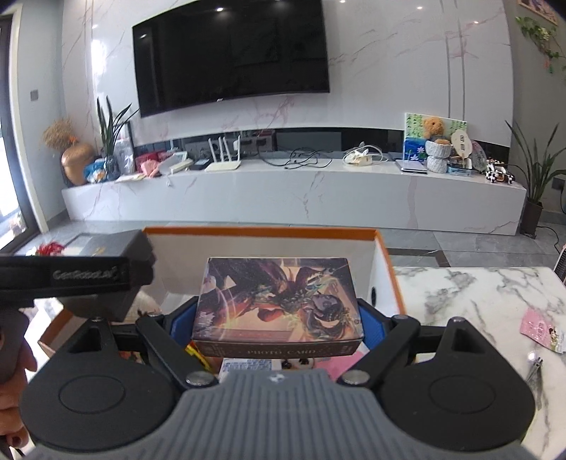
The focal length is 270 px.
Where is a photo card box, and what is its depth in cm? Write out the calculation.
Pixel: (276, 304)
Endpoints: (197, 307), (357, 308)
Size in pixels = sqrt((357 - 197)^2 + (308 - 307)^2) = 160 px
Actual size: about 7.5 cm
Distance from the camera = focal length * actual size / size in pixels = 270 * 7.5 / 160 = 12.7 cm
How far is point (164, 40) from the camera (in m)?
1.14
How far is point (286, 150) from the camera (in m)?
1.53
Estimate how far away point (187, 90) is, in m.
1.30
